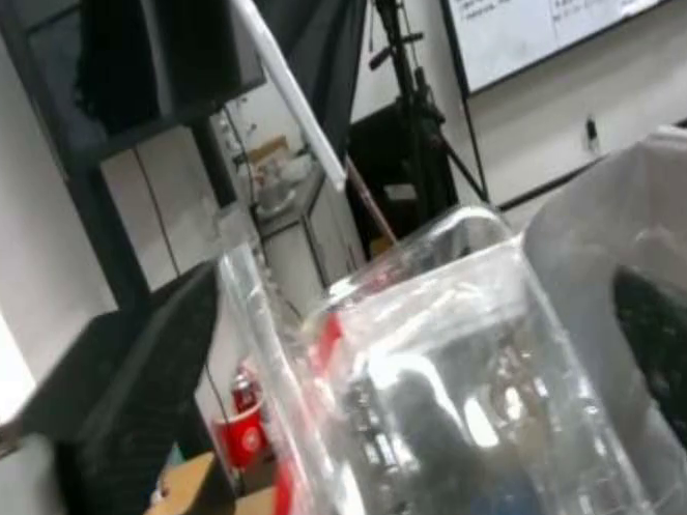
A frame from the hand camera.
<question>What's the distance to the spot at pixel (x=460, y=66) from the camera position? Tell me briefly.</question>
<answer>223.1 cm.</answer>
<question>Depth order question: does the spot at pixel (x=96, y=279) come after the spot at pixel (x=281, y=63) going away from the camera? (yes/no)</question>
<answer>No.</answer>
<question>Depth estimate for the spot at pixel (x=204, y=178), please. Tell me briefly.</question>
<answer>129.5 cm.</answer>
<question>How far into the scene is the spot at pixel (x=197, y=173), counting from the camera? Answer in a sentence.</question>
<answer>Its depth is about 125.6 cm.</answer>
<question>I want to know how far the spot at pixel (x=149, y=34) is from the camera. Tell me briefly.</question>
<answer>Depth: 93.7 cm.</answer>
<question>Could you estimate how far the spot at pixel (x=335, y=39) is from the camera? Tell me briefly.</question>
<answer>112.9 cm from the camera.</answer>
